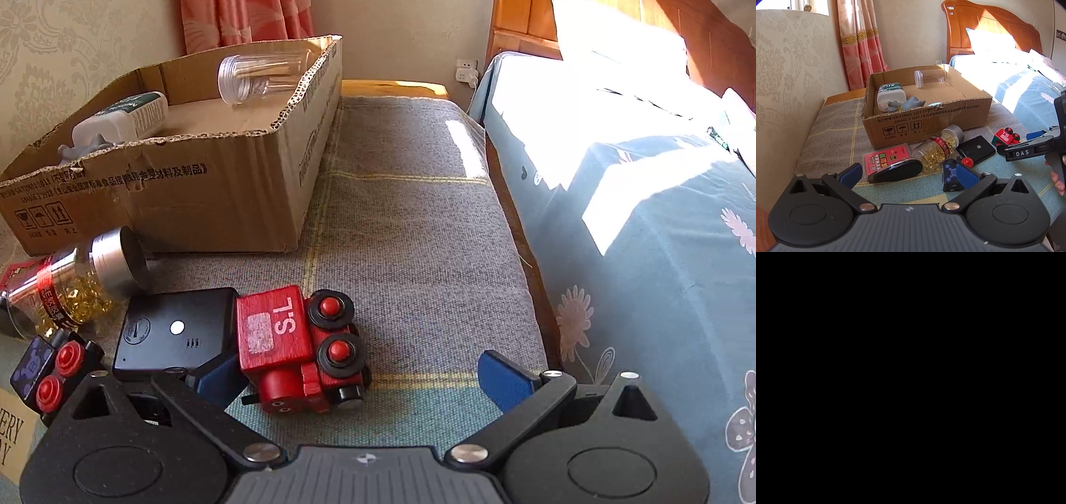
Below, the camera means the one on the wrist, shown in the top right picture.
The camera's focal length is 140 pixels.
Operator: Compute the depth difference, the wooden headboard at (988, 29) minus pixel (1017, 79).
Robot: It's 0.297m deeper.
Operator: Need depth of the cardboard box at (926, 124) from the camera.
Robot: Its depth is about 0.255m.
Operator: Determine whether pixel (936, 94) is positioned farther from the camera than the bed at (1023, 81).
Robot: no
Operator: Estimate the camera's range to pixel (954, 34).
Robot: Its depth is about 1.101m.
Operator: Determine whether pixel (975, 158) is positioned at a distance of less than 0.1m from the camera.
Robot: no
Operator: depth from camera for pixel (995, 52)
Robot: Roughly 1.115m.
Operator: The wooden headboard at (988, 29) is how far from the cardboard box at (926, 124)?
Robot: Looks like 1.599m.
